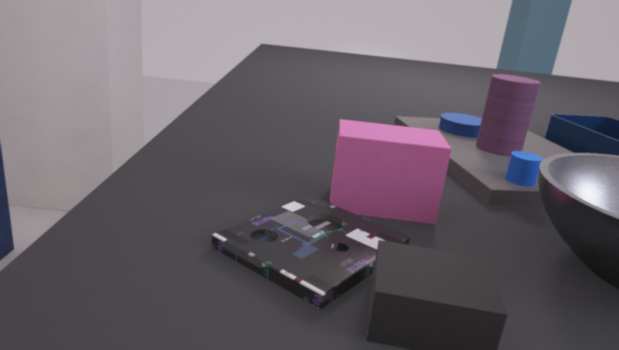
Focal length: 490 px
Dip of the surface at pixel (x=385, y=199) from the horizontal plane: 90°
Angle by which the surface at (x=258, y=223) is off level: 0°
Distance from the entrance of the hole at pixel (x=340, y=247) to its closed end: 0.4 cm
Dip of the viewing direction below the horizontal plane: 21°
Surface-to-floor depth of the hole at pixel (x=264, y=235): 0.3 cm
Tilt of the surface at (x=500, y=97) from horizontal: 90°
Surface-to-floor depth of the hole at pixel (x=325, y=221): 0.4 cm
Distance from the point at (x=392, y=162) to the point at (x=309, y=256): 9.2 cm
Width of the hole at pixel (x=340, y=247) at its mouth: 1.0 cm
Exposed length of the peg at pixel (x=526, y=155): 2.1 cm
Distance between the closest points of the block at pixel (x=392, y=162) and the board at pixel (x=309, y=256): 0.3 cm
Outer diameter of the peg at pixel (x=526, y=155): 2.2 cm
